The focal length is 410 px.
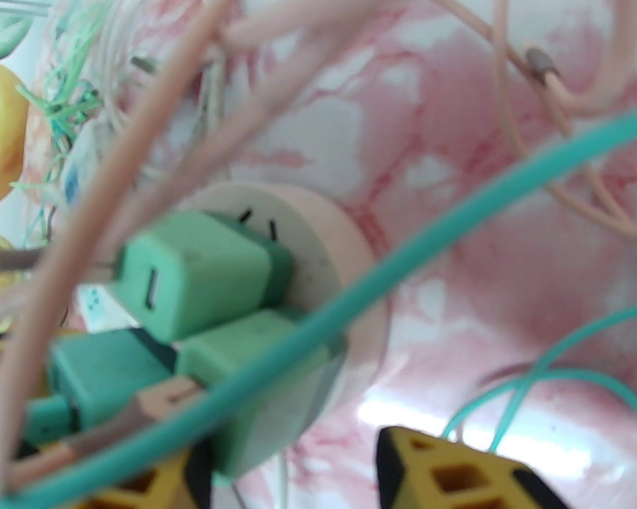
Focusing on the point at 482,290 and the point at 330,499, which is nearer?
the point at 482,290

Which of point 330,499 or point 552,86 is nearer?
point 552,86

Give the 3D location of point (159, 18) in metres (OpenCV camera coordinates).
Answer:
(-0.107, -0.163, 0.227)

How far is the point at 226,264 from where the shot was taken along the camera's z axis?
0.345 feet

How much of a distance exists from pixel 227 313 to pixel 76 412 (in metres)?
0.056

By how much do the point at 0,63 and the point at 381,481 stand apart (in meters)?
0.797

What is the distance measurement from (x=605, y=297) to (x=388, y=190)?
0.083m

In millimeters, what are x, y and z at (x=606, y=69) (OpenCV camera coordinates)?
(88, -55, 87)

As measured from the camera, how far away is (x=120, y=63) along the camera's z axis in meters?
0.265

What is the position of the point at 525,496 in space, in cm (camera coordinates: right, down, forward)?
(3.6, 4.1, 5.2)

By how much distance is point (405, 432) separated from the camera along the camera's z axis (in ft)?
0.271

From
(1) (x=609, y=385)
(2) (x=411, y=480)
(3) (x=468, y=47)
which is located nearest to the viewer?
(2) (x=411, y=480)

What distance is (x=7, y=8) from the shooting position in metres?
0.437

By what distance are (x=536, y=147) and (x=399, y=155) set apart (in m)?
0.048

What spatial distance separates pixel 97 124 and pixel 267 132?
15.1 centimetres

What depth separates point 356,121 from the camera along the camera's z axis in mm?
145

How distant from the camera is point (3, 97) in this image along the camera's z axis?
0.497m

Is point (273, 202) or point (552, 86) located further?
point (273, 202)

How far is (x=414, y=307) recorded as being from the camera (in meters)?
0.137

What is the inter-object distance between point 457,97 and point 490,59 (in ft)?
0.060

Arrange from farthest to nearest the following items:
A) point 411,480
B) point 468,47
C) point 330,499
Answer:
1. point 330,499
2. point 468,47
3. point 411,480

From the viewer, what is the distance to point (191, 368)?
0.090 metres

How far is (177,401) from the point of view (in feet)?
0.265
